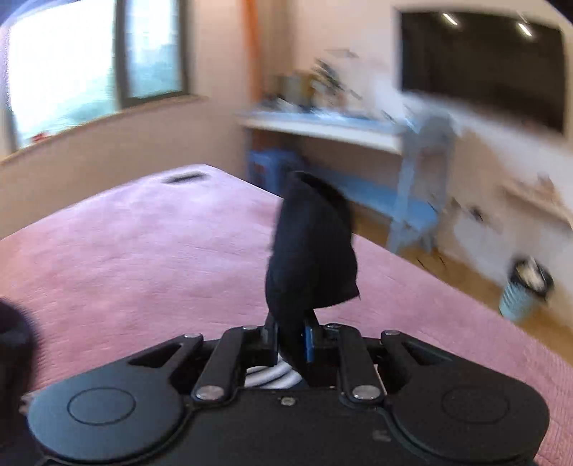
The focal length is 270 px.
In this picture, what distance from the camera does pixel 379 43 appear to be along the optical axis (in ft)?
3.927

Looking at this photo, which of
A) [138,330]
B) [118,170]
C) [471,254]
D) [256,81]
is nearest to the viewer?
[138,330]

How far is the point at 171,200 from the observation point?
0.844m

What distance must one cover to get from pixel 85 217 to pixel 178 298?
0.716 metres

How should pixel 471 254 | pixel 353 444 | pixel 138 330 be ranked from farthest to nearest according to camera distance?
pixel 471 254
pixel 138 330
pixel 353 444

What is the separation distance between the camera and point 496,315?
1.150ft

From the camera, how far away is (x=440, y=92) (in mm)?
1023

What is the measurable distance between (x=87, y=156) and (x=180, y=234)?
146.7cm

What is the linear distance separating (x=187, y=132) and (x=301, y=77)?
3.062 feet

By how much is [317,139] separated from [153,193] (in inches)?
56.97

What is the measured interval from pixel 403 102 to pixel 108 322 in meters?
1.670

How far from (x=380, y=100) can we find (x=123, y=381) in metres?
1.778

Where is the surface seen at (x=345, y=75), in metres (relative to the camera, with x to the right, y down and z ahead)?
(0.394, -1.201, 1.523)

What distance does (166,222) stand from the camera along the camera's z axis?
2.291ft

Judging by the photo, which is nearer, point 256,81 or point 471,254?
point 471,254

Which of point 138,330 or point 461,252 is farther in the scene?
point 461,252

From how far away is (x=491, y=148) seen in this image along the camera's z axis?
0.975 metres

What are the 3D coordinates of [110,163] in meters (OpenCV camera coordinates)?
(-1.242, -0.607, 1.489)

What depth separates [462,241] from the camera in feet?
4.266

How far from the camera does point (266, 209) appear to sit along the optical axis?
73.7 cm

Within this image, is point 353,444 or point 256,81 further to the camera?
point 256,81

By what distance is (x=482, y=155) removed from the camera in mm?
1034

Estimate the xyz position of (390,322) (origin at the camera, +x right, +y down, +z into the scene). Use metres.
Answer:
(0.153, 0.108, 0.370)
